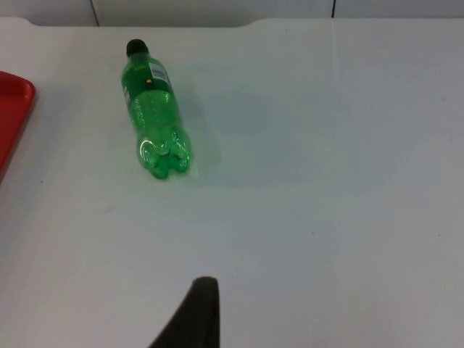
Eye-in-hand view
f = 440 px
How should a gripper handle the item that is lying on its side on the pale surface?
It should be grasped gently around the middle of its body so that the thin plastic is not crushed.
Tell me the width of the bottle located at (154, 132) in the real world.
0.057 m
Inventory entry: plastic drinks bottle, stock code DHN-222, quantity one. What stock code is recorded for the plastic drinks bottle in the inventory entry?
The recorded stock code is DHN-222.
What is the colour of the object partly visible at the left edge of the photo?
It is red.
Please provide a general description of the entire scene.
A green plastic bottle with a dark cap lies on its side on a pale, smooth surface. Part of a red object is visible at the left edge, and a dark shape, likely part of the gripper, intrudes from the bottom. The rest of the surface is largely empty.
